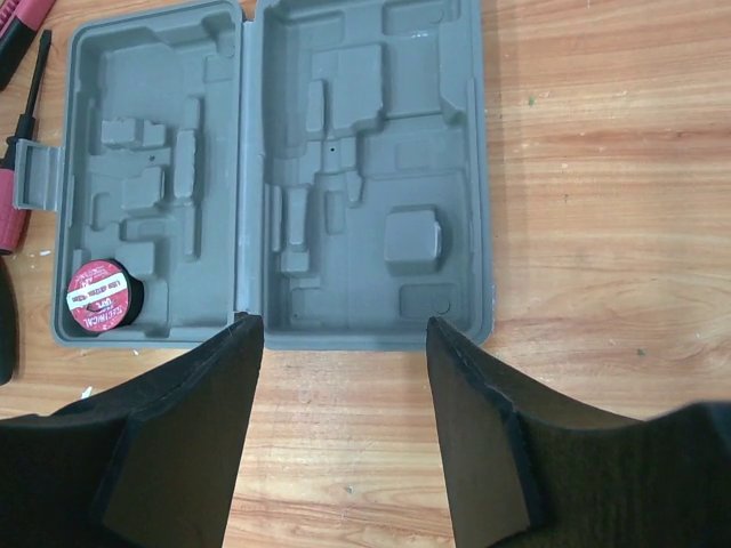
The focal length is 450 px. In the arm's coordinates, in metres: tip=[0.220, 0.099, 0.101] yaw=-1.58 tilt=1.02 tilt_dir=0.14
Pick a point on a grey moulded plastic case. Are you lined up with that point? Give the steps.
Grey moulded plastic case: at (280, 166)
Where the gripper would land if lowered vertically: (381, 330)
Error right in the image ~ -0.058 m
Error up in the image ~ 0.089 m
Image right, in the arm's axes = (cos(yaw), sin(yaw)) = (cos(-1.58), sin(-1.58)) = (-0.009, -1.000)
Image up, in the arm's axes = (-sin(yaw), cos(yaw)) = (1.000, -0.009)
Move = error right * image right + error up * image up = -0.058 * (-0.009, -1.000) + 0.089 * (1.000, -0.009) = (0.090, 0.057) m
New position = tip + move = (0.220, 0.099) + (0.090, 0.057) = (0.310, 0.156) m
Length of the move = sqrt(0.090**2 + 0.057**2) = 0.107 m
Lined up (within 0.02 m)? 0.107 >= 0.02, so no
